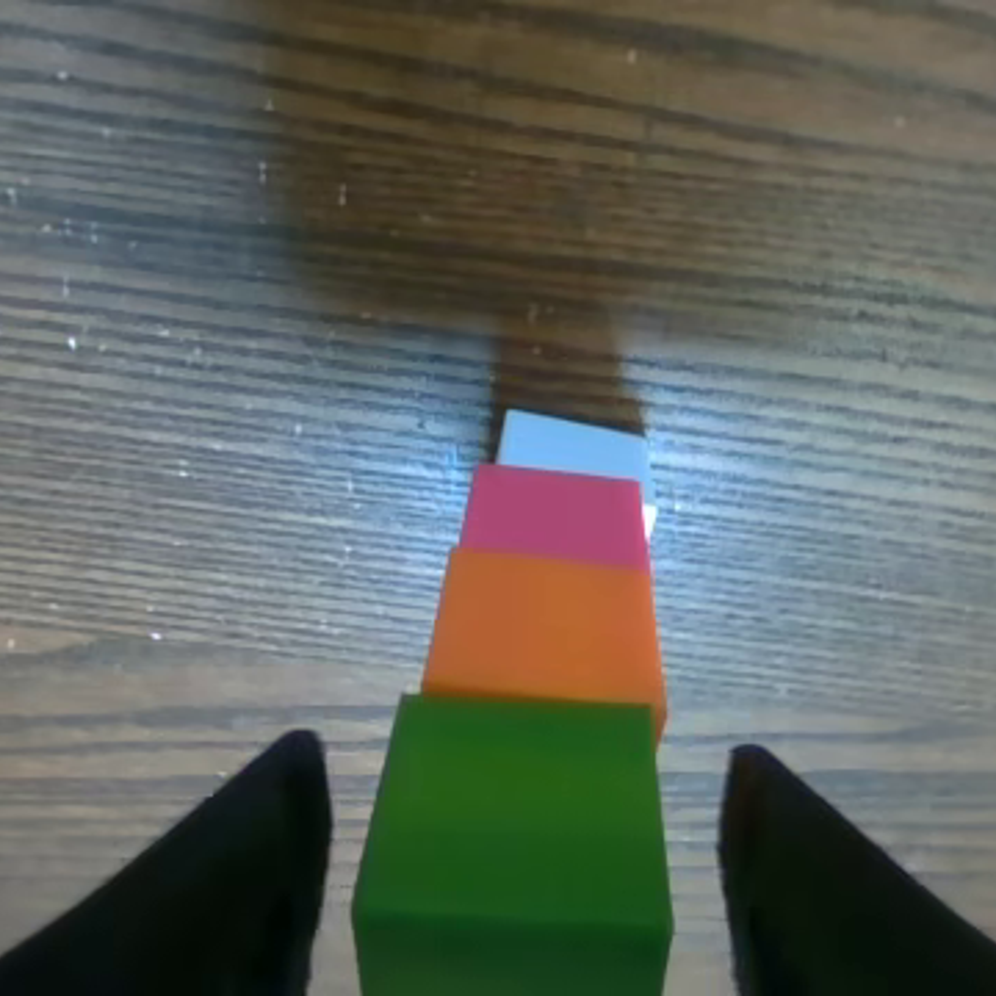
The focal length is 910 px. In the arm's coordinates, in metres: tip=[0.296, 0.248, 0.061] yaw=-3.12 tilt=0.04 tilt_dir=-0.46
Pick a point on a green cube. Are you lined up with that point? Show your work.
Green cube: at (518, 842)
Where the gripper would land: (544, 480)
Gap right in the image ≈ 0.001 m
Gap up in the image ≈ 0.011 m, ignoring height (the point only appears below the landing spot because of the viewpoint)
Image right, in the arm's axes = (cos(yaw), sin(yaw)) = (cos(-3.12), sin(-3.12)) = (-1.000, -0.022)
Image up, in the arm's axes = (-sin(yaw), cos(yaw)) = (0.022, -1.000)
Move = gap right * image right + gap up * image up = 0.001 * (-1.000, -0.022) + 0.011 * (0.022, -1.000) = (-0.001, -0.011) m
Target = tip + move = (0.296, 0.248) + (-0.001, -0.011) = (0.295, 0.237) m
Length of the move = sqrt((-0.001)^2 + (-0.011)^2) = 0.011 m
Lined up (within 0.02 m)? 0.011 < 0.02, so yes
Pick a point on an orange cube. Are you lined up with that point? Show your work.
Orange cube: at (549, 634)
Where the gripper would land: (544, 480)
Gap right in the image ≈ 0.002 m
Gap up in the image ≈ 0.013 m, ignoring height (the point only appears below the landing spot because of the viewpoint)
Image right, in the arm's axes = (cos(yaw), sin(yaw)) = (cos(-3.12), sin(-3.12)) = (-1.000, -0.022)
Image up, in the arm's axes = (-sin(yaw), cos(yaw)) = (0.022, -1.000)
Move = gap right * image right + gap up * image up = 0.002 * (-1.000, -0.022) + 0.013 * (0.022, -1.000) = (-0.002, -0.013) m
Target = tip + move = (0.296, 0.248) + (-0.002, -0.013) = (0.294, 0.235) m
Length of the move = sqrt((-0.002)^2 + (-0.013)^2) = 0.013 m
Lined up (within 0.02 m)? 0.013 < 0.02, so yes
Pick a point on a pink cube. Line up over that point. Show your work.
Pink cube: at (557, 518)
Where the gripper would land: (544, 480)
Gap right in the image ≈ 0.003 m
Gap up in the image ≈ 0.015 m, ignoring height (the point only appears below the landing spot because of the viewpoint)
Image right, in the arm's axes = (cos(yaw), sin(yaw)) = (cos(-3.12), sin(-3.12)) = (-1.000, -0.022)
Image up, in the arm's axes = (-sin(yaw), cos(yaw)) = (0.022, -1.000)
Move = gap right * image right + gap up * image up = 0.003 * (-1.000, -0.022) + 0.015 * (0.022, -1.000) = (-0.003, -0.015) m
Target = tip + move = (0.296, 0.248) + (-0.003, -0.015) = (0.293, 0.233) m
Length of the move = sqrt((-0.003)^2 + (-0.015)^2) = 0.015 m
Lined up before moving (within 0.02 m)? 0.015 < 0.02, so yes
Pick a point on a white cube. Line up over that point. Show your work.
White cube: at (576, 446)
Where the gripper would land: (544, 480)
Gap right in the image ≈ 0.006 m
Gap up in the image ≈ 0.008 m
Image right, in the arm's axes = (cos(yaw), sin(yaw)) = (cos(-3.12), sin(-3.12)) = (-1.000, -0.022)
Image up, in the arm's axes = (-sin(yaw), cos(yaw)) = (0.022, -1.000)
Move = gap right * image right + gap up * image up = 0.006 * (-1.000, -0.022) + 0.008 * (0.022, -1.000) = (-0.006, -0.008) m
Target = tip + move = (0.296, 0.248) + (-0.006, -0.008) = (0.290, 0.240) m
Length of the move = sqrt((-0.006)^2 + (-0.008)^2) = 0.010 m
Lined up before moving (within 0.02 m)? 0.010 < 0.02, so yes
